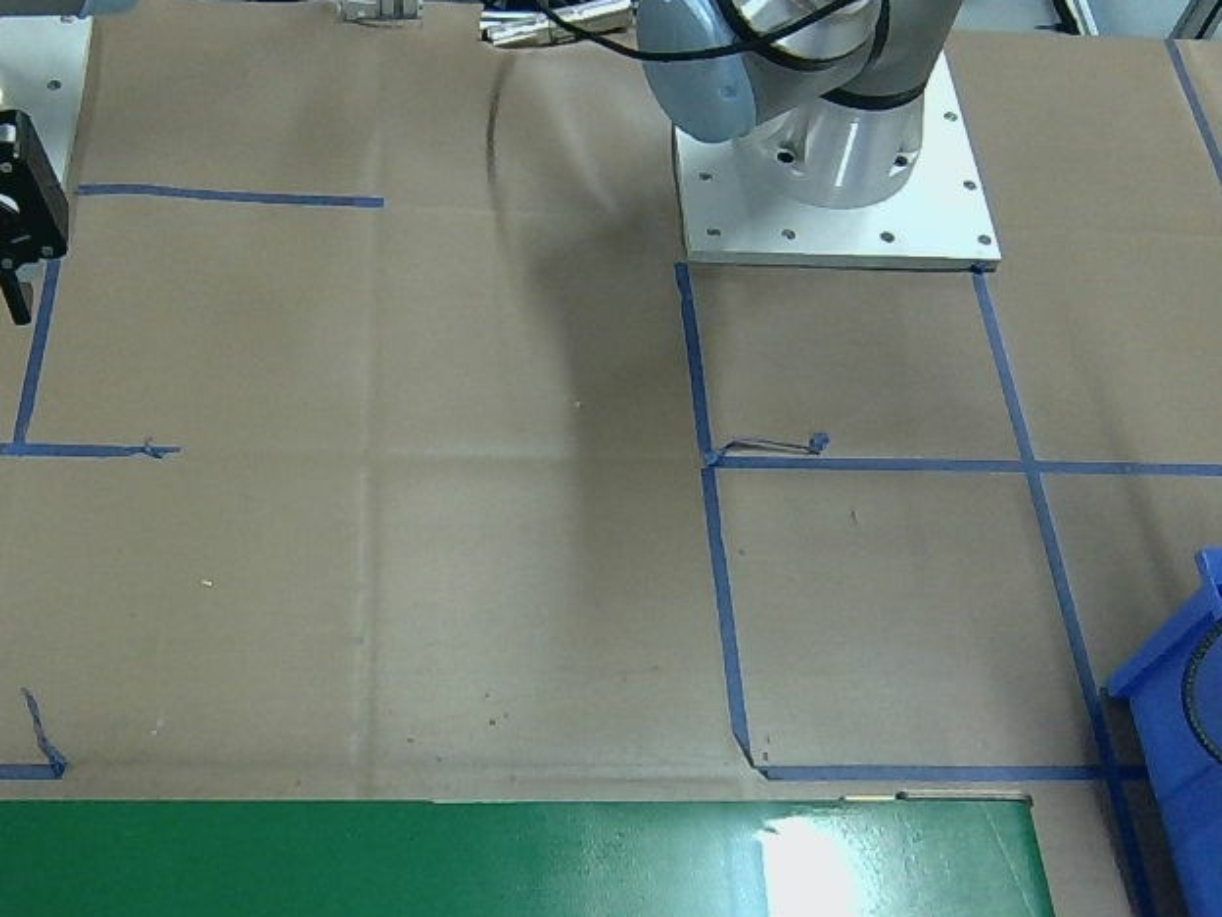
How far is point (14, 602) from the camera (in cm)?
90.5
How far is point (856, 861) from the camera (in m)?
0.769
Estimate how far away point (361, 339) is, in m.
1.027
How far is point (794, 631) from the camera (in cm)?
92.1
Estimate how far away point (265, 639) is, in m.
0.897
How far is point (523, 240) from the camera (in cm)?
108.4
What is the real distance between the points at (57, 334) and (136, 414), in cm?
9.9
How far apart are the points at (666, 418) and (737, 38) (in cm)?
26.3
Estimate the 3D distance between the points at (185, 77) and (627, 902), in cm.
79.6
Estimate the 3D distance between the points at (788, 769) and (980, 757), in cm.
12.7
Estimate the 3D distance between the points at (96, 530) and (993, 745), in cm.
61.4
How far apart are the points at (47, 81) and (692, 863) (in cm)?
82.6
